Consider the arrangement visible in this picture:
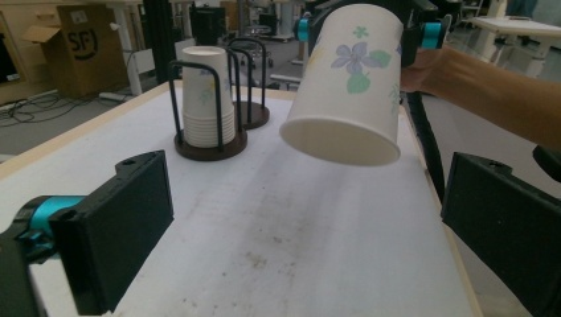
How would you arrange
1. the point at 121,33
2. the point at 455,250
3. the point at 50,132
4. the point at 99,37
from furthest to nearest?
the point at 99,37
the point at 121,33
the point at 50,132
the point at 455,250

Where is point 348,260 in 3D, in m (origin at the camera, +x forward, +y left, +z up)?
(0.259, -0.061, -0.093)

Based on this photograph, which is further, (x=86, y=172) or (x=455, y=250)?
(x=86, y=172)

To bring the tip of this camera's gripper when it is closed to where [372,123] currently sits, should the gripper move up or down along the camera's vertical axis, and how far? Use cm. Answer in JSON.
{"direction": "up", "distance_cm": 2.4}

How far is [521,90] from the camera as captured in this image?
0.969 ft

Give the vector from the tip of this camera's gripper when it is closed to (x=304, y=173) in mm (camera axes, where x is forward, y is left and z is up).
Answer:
(263, -22, -13)

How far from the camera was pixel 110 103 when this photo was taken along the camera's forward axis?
2.217 meters

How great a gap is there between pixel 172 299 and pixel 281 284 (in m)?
0.085

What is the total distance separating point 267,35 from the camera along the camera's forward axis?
4216mm

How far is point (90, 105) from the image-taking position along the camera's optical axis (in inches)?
86.06

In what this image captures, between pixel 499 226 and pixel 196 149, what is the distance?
370mm

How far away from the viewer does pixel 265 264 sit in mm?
251

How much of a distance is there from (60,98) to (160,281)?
2.703 m

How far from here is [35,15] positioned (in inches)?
82.39

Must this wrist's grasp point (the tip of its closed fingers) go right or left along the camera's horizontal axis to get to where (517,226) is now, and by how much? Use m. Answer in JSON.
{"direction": "right", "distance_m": 0.041}

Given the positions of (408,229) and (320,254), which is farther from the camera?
(408,229)

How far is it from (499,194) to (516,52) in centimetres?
353.9

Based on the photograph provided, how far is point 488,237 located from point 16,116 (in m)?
2.663

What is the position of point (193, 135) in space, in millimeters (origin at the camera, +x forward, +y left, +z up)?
(393, 119, 32)

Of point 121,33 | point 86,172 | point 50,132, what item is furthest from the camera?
point 121,33

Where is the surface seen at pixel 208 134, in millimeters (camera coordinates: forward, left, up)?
(388, 98, 33)

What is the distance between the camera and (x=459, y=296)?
0.233m

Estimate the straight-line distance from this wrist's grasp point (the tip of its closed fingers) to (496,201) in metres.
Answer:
0.063

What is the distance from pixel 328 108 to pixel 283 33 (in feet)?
15.313

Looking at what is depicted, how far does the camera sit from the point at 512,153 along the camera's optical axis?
5.652ft

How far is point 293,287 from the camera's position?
9.22 inches
